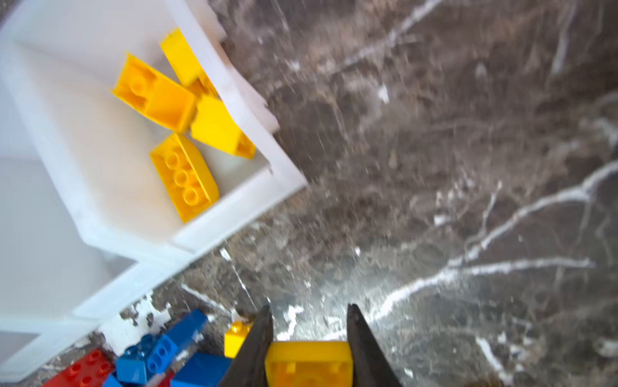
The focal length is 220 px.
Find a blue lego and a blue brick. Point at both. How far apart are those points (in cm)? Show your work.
Blue lego: pixel (177, 339), depth ≈ 18.0 cm
Blue brick: pixel (132, 370), depth ≈ 19.3 cm
Gap across the image ≈ 6.0 cm
Depth gap = 19.3 − 18.0 = 1.3 cm
Total distance = √(gap across the image² + depth gap²) = √(6.0² + 1.3²) = 6.1 cm
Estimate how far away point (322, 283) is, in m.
0.188
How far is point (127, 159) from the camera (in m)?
0.165
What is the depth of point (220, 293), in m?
0.208
